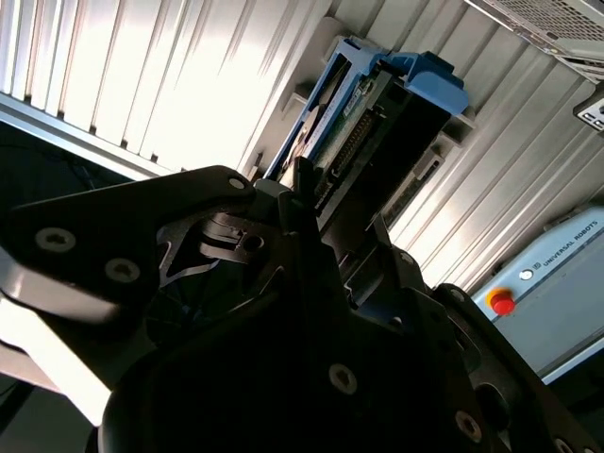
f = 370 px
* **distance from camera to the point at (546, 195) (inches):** 19.0
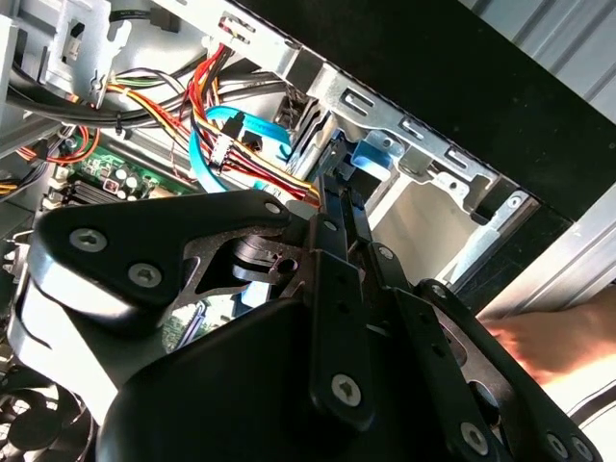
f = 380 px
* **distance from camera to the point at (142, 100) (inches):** 9.1
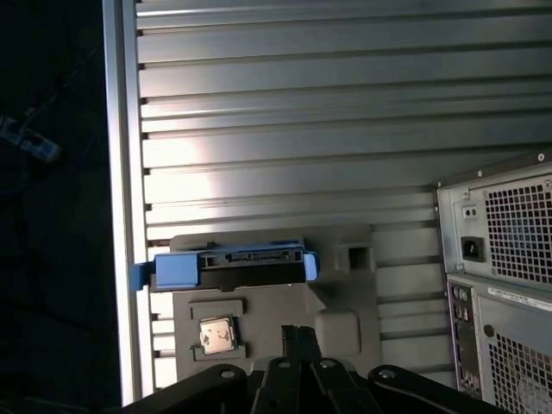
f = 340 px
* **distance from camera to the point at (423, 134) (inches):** 15.1
